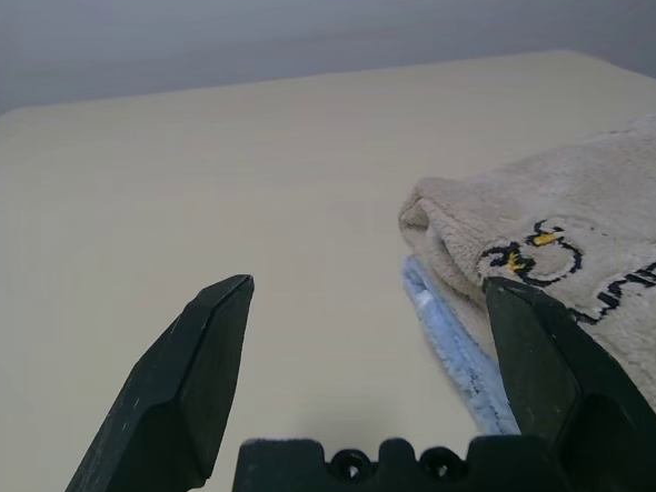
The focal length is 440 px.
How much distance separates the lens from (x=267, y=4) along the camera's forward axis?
83.7 cm

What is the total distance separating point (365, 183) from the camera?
0.419 metres

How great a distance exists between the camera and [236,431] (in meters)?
0.193

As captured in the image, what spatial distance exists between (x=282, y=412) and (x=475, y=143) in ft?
1.281

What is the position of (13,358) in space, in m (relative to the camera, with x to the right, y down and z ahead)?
(-0.183, 0.066, 0.249)

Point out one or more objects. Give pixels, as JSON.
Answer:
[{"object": "blue towel", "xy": [449, 347]}]

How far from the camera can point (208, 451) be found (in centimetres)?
8.9

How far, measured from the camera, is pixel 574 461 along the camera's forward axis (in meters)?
0.083

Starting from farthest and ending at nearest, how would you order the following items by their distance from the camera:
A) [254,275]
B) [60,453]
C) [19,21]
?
[19,21] > [254,275] > [60,453]

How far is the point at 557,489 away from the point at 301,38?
924mm

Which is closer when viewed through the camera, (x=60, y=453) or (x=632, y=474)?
(x=632, y=474)

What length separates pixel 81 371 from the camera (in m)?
0.235

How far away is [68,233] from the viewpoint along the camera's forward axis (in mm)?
388

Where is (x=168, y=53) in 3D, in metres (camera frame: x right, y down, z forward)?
(-0.319, -0.385, 0.873)

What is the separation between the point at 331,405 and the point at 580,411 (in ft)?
0.450

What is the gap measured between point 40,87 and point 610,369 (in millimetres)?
1115

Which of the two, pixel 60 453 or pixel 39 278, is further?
pixel 39 278

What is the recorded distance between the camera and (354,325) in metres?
0.247
